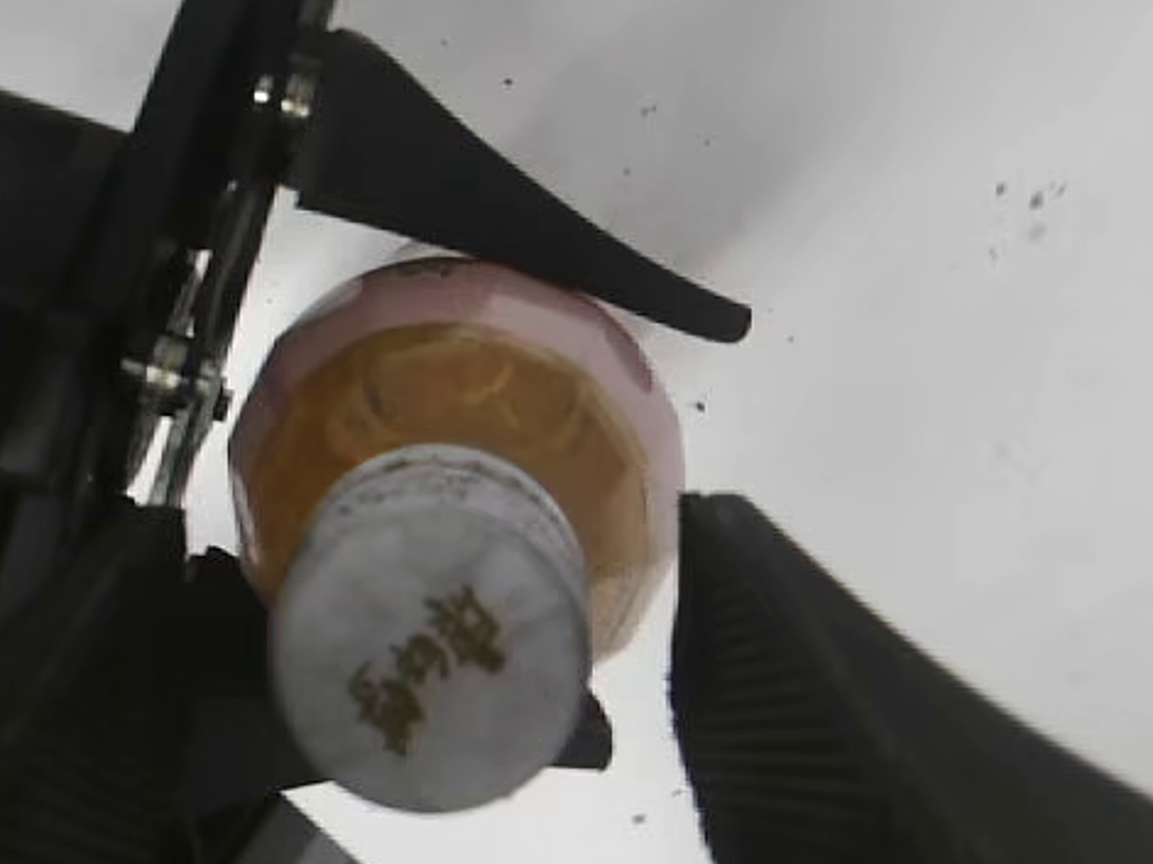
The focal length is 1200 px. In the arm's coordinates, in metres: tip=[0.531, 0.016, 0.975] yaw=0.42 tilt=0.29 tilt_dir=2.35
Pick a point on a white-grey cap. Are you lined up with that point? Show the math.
White-grey cap: pixel (429, 630)
Going straight down, the gripper lands at: (435, 592)
Error right in the image ≈ 0.000 m
Error up in the image ≈ 0.002 m
Image right, in the arm's axes = (cos(yaw), sin(yaw)) = (cos(0.42), sin(0.42)) = (0.913, 0.408)
Image up, in the arm's axes = (-sin(yaw), cos(yaw)) = (-0.408, 0.913)
Move = error right * image right + error up * image up = 0.000 * (0.913, 0.408) + 0.002 * (-0.408, 0.913) = (-0.001, 0.002) m
Goal = tip + move = (0.531, 0.016) + (-0.001, 0.002) = (0.530, 0.018) m
Distance to move = sqrt((-0.001)^2 + 0.002^2) = 0.002 m
Lined up (within 0.02 m)? 0.002 < 0.02, so yes
